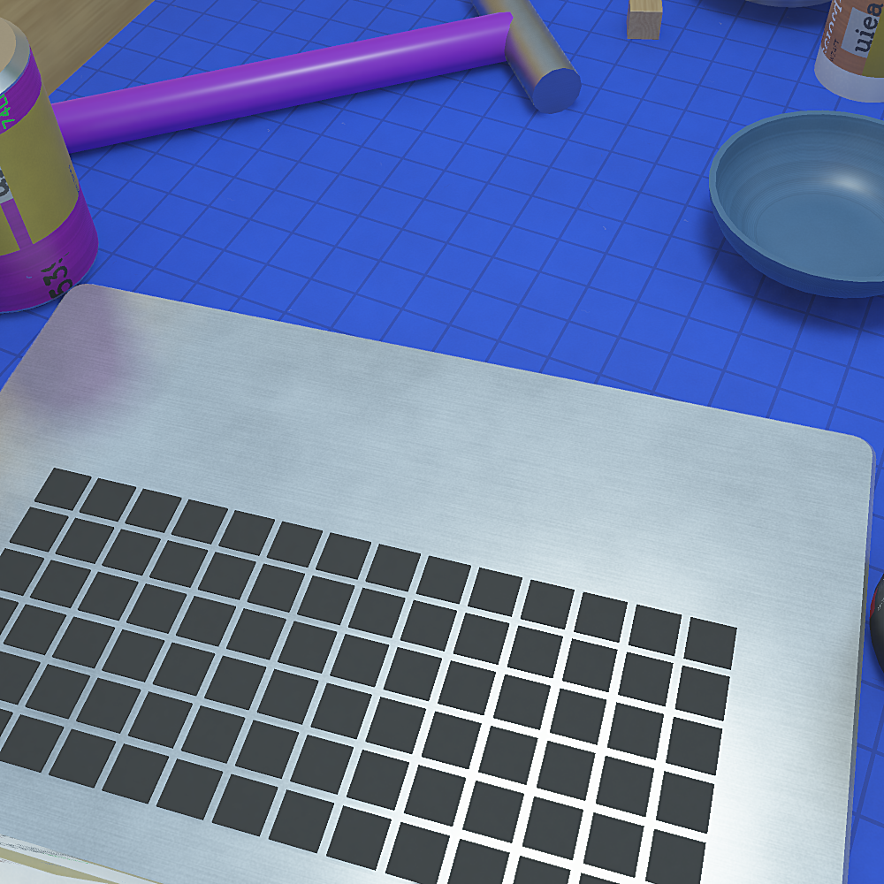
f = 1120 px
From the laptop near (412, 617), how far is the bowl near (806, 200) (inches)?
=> 11.4
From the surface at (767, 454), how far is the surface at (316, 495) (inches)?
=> 6.9
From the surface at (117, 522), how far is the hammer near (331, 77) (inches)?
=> 10.8
